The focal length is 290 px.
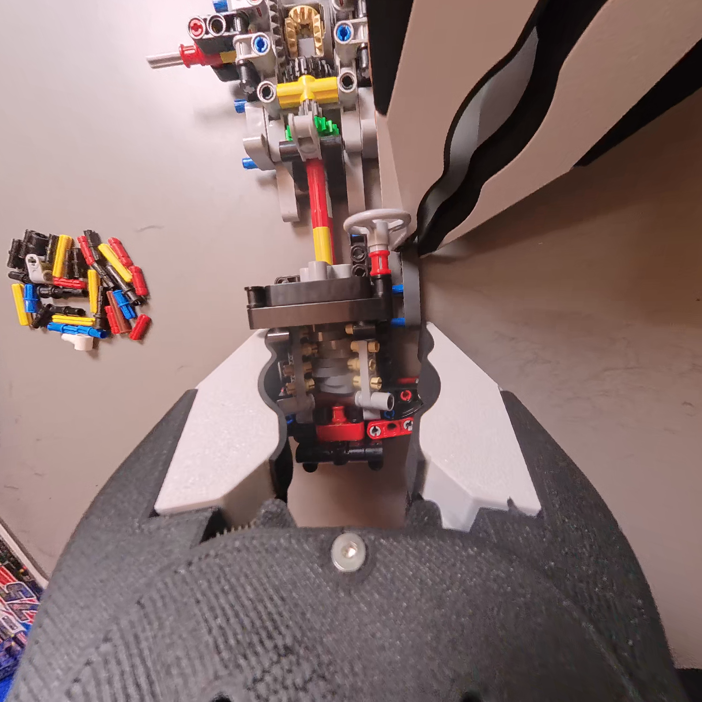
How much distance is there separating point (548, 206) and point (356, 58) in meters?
0.107

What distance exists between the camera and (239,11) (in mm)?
113

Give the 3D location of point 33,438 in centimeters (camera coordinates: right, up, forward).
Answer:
(-20.0, -5.5, 18.5)

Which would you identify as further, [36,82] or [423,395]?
[36,82]

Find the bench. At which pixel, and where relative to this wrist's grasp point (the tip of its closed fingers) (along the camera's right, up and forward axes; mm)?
(114,133), offset (-122, 97, -1)

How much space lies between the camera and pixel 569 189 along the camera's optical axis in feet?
0.454

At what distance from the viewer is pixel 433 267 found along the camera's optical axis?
15.0 centimetres

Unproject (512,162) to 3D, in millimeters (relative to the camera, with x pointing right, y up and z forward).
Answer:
(49, 58, 90)

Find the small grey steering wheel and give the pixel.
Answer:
(378,224)

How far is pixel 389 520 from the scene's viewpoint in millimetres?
175

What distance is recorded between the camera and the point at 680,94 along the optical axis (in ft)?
0.236

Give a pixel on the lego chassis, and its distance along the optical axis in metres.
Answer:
[323, 304], 0.107 metres

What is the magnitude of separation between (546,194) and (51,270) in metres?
0.262

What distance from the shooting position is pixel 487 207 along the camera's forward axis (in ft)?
0.345

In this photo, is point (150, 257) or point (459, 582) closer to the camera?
point (459, 582)

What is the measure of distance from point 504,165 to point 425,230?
0.042 m

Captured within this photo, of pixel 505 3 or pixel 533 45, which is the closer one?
pixel 505 3

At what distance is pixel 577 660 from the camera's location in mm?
40

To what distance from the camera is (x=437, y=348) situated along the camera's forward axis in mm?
111

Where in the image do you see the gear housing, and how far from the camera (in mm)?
(304,45), 126 mm

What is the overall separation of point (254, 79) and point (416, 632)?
0.178 m
